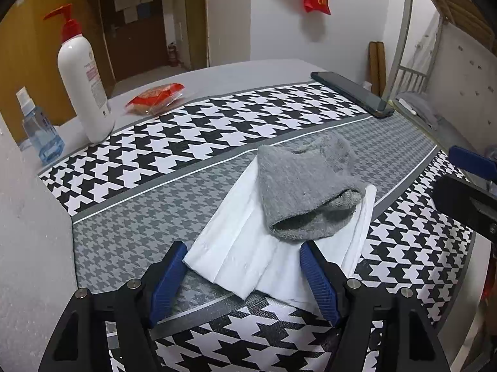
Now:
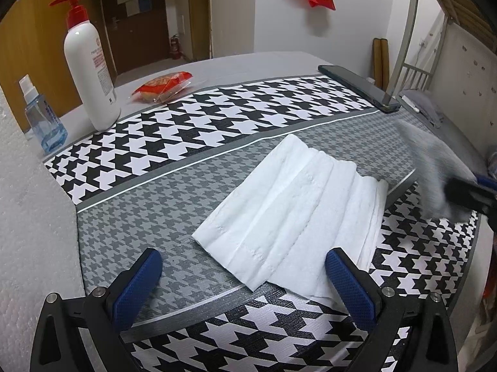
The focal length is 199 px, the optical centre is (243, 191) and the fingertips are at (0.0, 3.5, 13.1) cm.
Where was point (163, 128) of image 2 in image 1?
[154, 141]
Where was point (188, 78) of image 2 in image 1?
[180, 90]
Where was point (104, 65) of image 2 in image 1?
[97, 79]
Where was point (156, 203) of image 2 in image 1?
[145, 216]
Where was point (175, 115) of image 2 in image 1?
[166, 128]
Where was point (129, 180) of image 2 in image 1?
[121, 193]
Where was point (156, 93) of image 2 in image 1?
[148, 105]
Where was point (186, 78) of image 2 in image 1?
[178, 89]
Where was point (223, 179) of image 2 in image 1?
[210, 192]
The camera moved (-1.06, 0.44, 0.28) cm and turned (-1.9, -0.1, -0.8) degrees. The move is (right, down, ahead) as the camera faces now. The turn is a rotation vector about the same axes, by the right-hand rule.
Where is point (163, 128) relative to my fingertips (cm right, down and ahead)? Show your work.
Same point in image 1: (154, 141)
Lens distortion: too large to triangulate
Depth by eye ≈ 19.4 cm
Right of the camera ≈ -8.5 cm
Down from the camera ≈ -6.8 cm
From the fingertips = (right, down, depth) − fingertips = (-8.5, -6.8, 19.4) − (0.0, 3.5, 13.1) = (-8.5, -10.3, 6.3) cm
Would closing now pinch that exact spot? no
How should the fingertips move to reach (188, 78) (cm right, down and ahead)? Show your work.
Same point in image 1: (180, 90)
Lens distortion: too large to triangulate
Depth by eye ≈ 23.3 cm
Right of the camera ≈ -7.4 cm
Down from the camera ≈ -15.5 cm
From the fingertips = (right, down, depth) − fingertips = (-7.4, -15.5, 23.3) − (0.0, 3.5, 13.1) = (-7.4, -19.0, 10.2) cm
Would closing now pinch that exact spot? no
